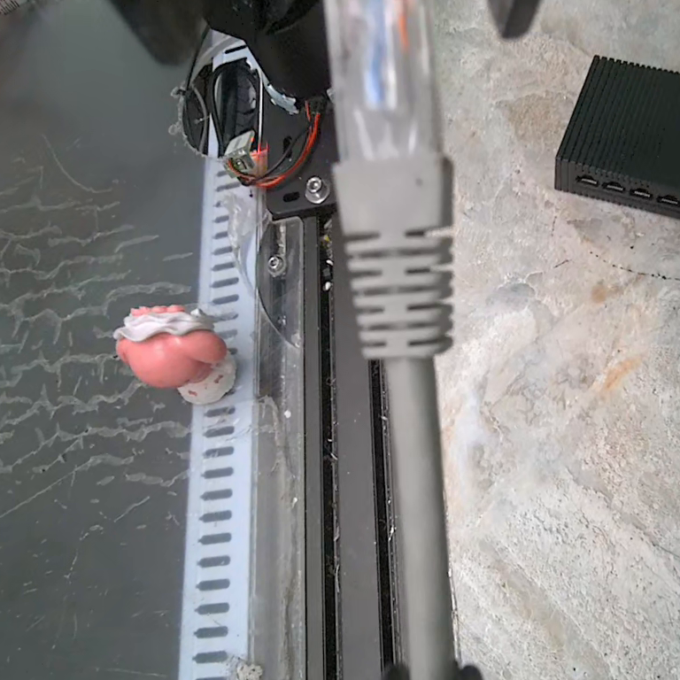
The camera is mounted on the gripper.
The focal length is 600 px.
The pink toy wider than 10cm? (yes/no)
no
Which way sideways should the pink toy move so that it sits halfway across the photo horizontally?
right
